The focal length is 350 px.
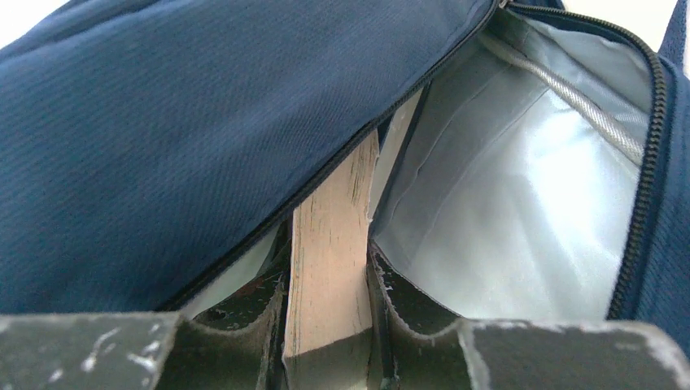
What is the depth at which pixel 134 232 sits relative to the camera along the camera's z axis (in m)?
0.083

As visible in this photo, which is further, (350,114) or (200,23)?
(350,114)

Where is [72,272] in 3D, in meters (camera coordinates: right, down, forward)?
(-0.061, 0.017, 0.078)

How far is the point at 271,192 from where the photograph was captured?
100 millimetres

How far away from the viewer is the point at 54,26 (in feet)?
0.258

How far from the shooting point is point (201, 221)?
9.0 cm

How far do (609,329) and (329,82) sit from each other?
0.097 m

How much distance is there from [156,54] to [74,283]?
0.185 ft

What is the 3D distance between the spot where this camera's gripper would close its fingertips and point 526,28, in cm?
14.6

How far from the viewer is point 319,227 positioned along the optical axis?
0.387 ft

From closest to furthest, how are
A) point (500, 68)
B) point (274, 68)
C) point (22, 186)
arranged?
point (22, 186), point (274, 68), point (500, 68)

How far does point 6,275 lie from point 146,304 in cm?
2.7

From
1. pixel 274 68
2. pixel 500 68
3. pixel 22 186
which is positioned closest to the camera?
pixel 22 186

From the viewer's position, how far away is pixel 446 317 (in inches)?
2.84

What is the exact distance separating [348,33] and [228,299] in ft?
0.290

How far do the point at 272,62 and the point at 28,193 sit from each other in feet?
0.213

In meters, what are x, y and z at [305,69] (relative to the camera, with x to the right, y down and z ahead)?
(-0.012, -0.039, 0.106)

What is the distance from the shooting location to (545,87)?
173 mm

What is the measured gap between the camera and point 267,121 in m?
0.099

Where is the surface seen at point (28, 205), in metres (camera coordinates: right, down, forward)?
(-0.067, 0.002, 0.073)

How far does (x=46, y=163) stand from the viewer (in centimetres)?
7.5

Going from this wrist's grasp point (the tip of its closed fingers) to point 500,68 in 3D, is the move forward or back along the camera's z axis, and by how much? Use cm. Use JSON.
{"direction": "forward", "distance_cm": 4.6}

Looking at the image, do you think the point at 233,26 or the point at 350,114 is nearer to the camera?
the point at 233,26

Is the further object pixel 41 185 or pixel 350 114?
pixel 350 114

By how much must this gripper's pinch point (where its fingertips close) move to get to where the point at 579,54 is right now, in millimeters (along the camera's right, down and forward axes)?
(110, -85, 8)

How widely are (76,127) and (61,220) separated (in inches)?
0.82

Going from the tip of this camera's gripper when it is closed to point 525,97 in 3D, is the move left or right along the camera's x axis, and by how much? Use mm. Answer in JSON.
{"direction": "right", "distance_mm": 97}
